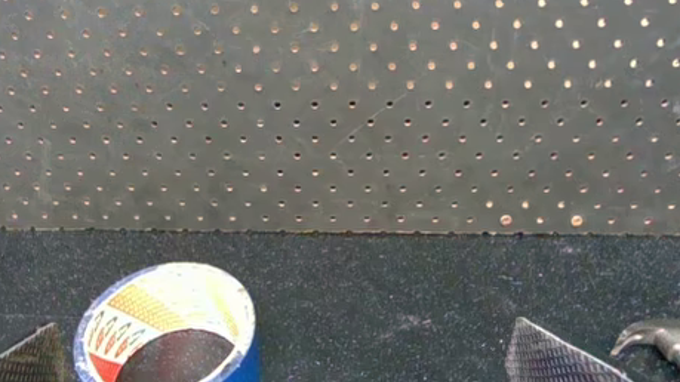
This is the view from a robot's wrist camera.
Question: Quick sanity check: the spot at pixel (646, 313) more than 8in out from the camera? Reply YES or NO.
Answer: YES.

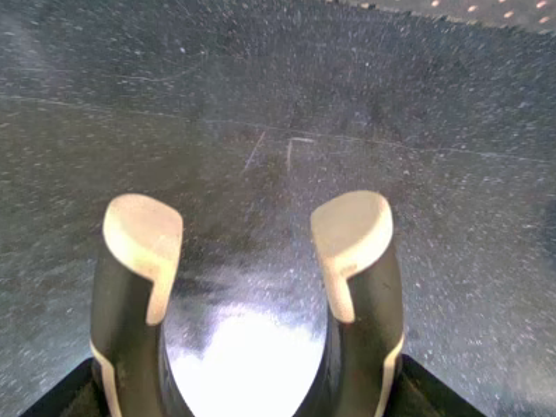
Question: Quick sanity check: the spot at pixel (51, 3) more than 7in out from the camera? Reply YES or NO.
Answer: YES.

